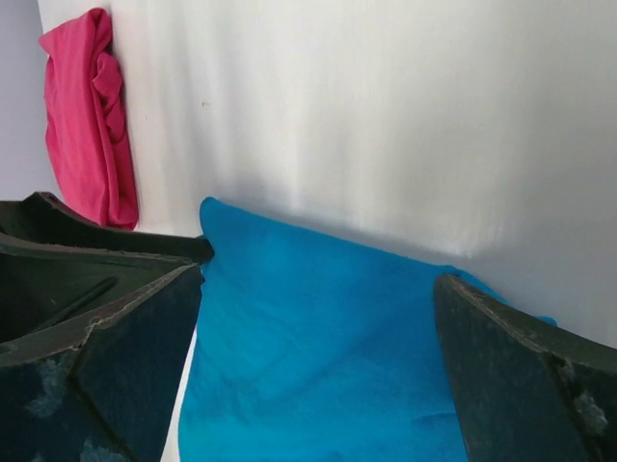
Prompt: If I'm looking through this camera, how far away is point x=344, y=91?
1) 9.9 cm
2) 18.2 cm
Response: 2)

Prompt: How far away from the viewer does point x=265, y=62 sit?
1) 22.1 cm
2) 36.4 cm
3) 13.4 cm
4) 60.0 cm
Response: 1)

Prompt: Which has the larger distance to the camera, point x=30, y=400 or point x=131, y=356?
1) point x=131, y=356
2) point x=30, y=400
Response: 1)

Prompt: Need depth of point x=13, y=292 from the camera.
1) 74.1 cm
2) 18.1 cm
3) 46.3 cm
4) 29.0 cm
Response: 2)

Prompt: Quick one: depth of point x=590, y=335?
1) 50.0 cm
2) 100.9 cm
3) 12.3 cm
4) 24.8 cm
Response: 3)

